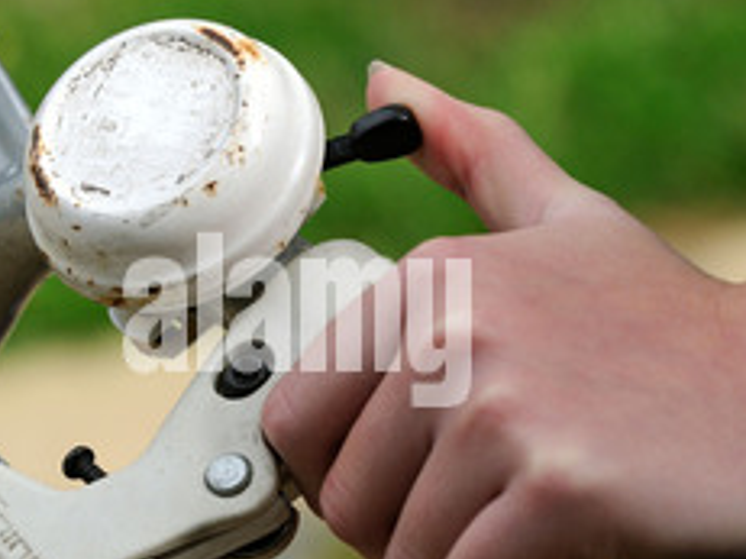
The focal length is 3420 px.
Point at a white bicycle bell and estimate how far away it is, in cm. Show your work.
Position in the image: (172, 166)
Edges: (53, 266), (292, 66)
Size in pixels = √((292 - 53)² + (266 - 66)²) = 312 px
Actual size ≈ 5.7 cm
Distance = focal length · actual size / size in pixels = 3420 · 5.7 / 312 = 62.5 cm
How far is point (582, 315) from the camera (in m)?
0.61
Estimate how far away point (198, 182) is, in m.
0.62
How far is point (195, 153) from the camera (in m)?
0.62
